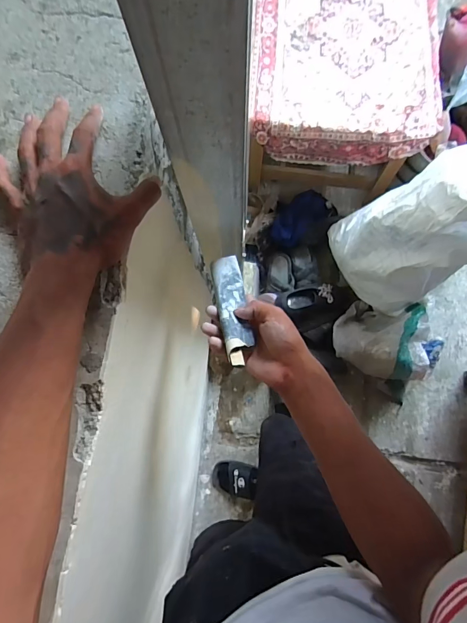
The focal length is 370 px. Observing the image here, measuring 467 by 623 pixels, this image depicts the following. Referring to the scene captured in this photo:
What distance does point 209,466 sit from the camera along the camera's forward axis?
1.324 meters

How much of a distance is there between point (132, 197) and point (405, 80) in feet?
3.662

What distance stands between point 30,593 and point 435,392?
1433mm

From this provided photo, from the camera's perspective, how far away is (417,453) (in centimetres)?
130.7

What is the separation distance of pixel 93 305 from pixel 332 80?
1089 millimetres

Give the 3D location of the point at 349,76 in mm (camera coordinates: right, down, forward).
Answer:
(341, -689, 1088)

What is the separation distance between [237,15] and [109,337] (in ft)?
0.820

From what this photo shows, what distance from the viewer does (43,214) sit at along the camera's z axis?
0.307 meters

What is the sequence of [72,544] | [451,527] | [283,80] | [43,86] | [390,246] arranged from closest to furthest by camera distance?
[72,544] < [43,86] < [390,246] < [283,80] < [451,527]

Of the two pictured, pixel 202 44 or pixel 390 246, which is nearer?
pixel 202 44

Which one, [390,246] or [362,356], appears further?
[362,356]

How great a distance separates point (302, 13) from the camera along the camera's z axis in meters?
1.160

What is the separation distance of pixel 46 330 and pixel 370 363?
41.35 inches

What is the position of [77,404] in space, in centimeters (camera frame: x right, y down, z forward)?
(-13.4, 8.0, 32.1)

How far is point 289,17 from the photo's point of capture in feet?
3.781

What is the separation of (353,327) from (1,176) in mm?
1048

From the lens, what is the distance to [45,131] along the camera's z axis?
13.03 inches

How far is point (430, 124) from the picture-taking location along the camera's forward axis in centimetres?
102.4

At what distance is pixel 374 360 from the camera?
3.667 feet

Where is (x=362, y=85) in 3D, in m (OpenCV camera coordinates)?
(0.375, -0.659, 1.082)

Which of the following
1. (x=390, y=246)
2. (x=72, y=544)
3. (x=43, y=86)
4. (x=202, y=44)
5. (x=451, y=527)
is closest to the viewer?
(x=202, y=44)

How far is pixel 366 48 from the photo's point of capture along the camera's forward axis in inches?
44.20

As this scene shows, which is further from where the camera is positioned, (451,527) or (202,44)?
(451,527)
